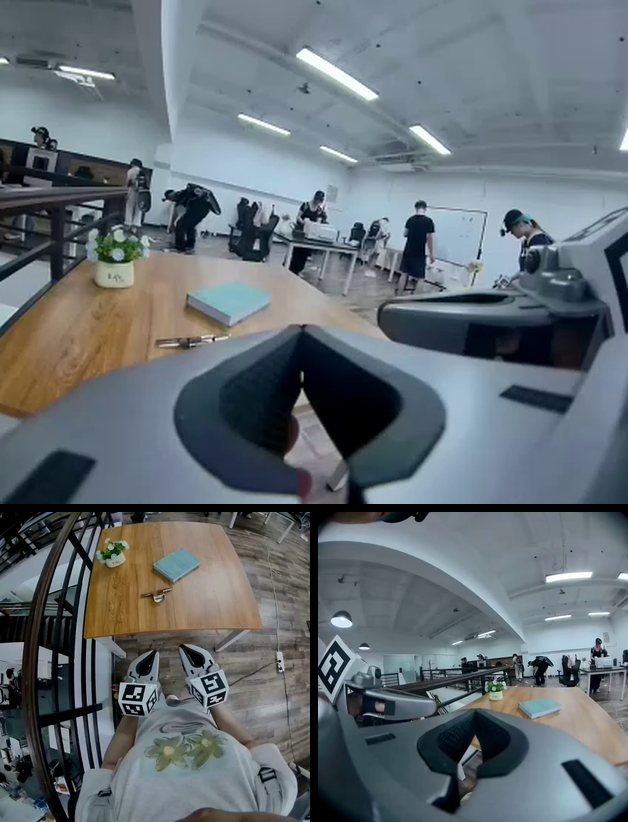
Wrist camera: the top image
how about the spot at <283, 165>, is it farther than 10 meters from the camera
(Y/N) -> N
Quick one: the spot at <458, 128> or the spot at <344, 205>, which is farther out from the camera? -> the spot at <344, 205>
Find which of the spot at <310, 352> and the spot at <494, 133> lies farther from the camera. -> the spot at <494, 133>
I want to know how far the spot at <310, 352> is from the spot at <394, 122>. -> 4.96 meters
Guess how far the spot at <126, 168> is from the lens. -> 3.79 meters
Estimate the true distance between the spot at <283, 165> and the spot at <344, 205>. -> 2.12 meters
